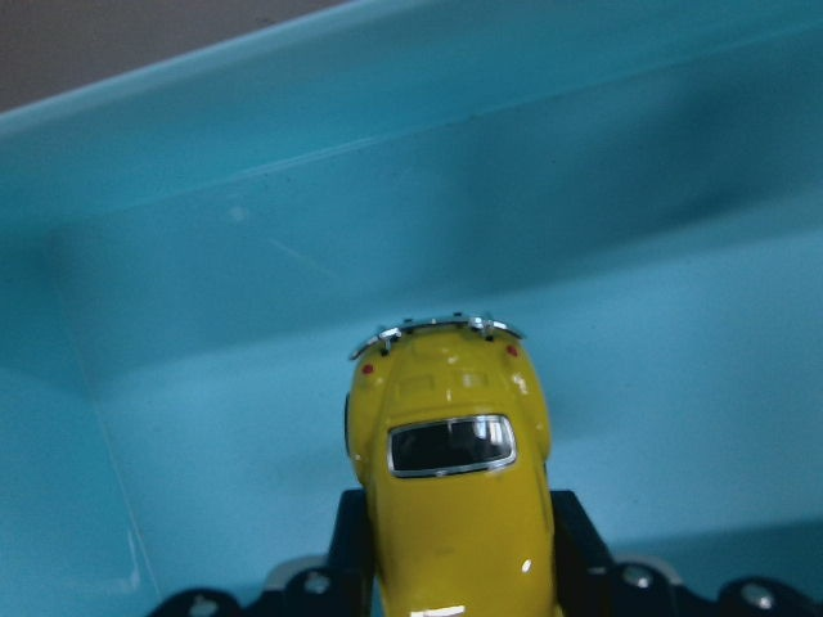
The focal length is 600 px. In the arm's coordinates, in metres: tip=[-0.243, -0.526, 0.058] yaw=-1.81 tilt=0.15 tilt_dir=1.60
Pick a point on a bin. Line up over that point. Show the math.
Bin: at (589, 172)
Where the gripper would land: (470, 442)
Offset right in the image ≈ 0.040 m
Offset up in the image ≈ 0.094 m
Image right, in the arm's axes = (cos(yaw), sin(yaw)) = (cos(-1.81), sin(-1.81)) = (-0.237, -0.972)
Image up, in the arm's axes = (-sin(yaw), cos(yaw)) = (0.972, -0.237)
Move = offset right × image right + offset up × image up = 0.040 × (-0.237, -0.972) + 0.094 × (0.972, -0.237) = (0.082, -0.061) m
Goal = tip + move = (-0.243, -0.526) + (0.082, -0.061) = (-0.161, -0.587) m
Distance to move = √(0.082² + (-0.061)²) = 0.102 m
Lined up already (within 0.02 m)? 0.102 ≥ 0.02, so no
